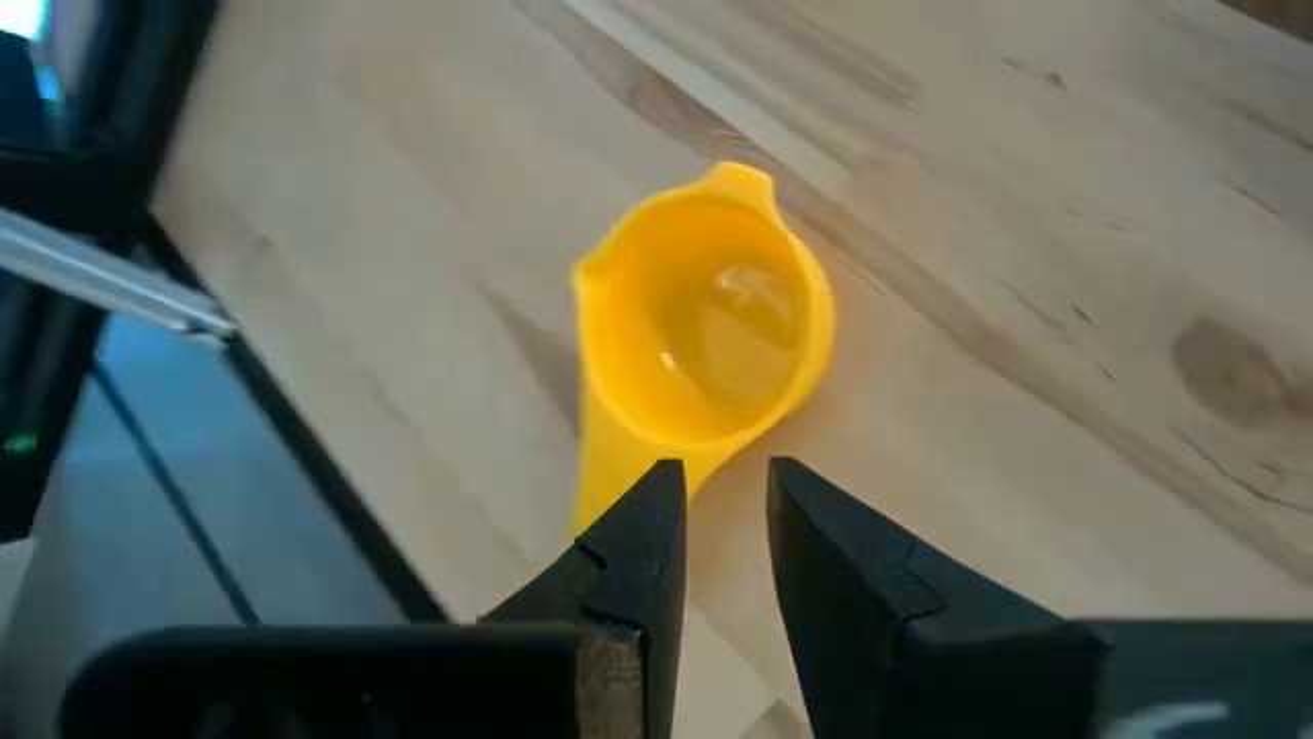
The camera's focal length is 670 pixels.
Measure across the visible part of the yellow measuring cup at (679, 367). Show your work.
Real span ~ 7.2 cm
Edges: (605, 237), (730, 457)
Span in pixels = sqrt((730 - 605)**2 + (457 - 237)**2) = 253 px
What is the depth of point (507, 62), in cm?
26.0
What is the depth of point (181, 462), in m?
0.387
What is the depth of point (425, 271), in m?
0.286
